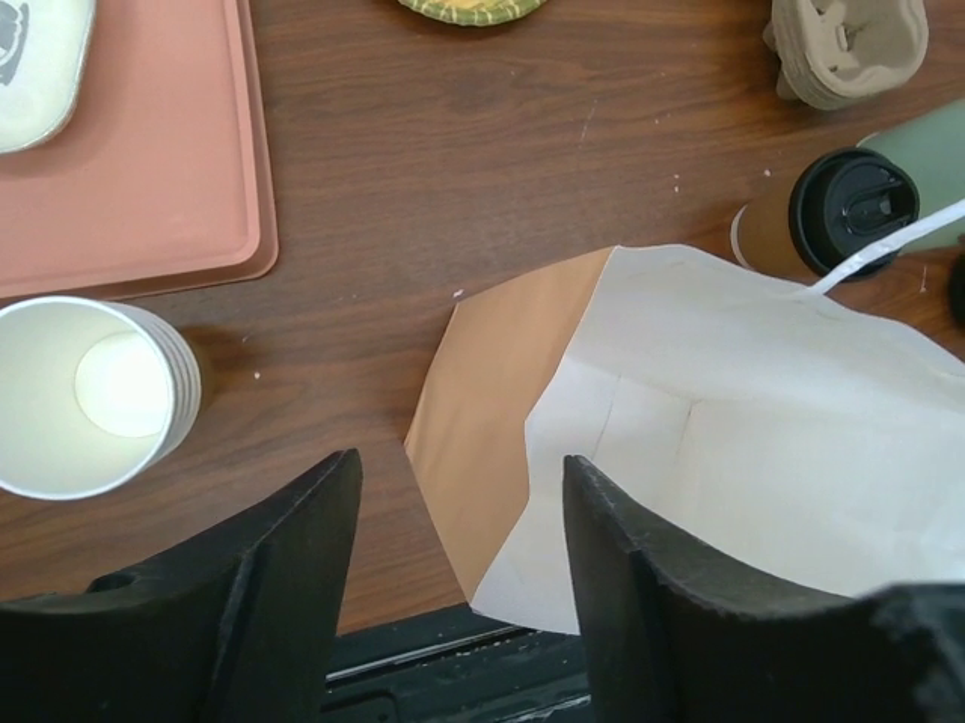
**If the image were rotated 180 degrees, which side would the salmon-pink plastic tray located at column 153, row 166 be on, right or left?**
Right

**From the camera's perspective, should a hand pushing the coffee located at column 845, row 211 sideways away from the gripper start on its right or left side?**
Left

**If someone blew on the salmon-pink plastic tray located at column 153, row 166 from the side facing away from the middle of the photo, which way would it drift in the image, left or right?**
Right

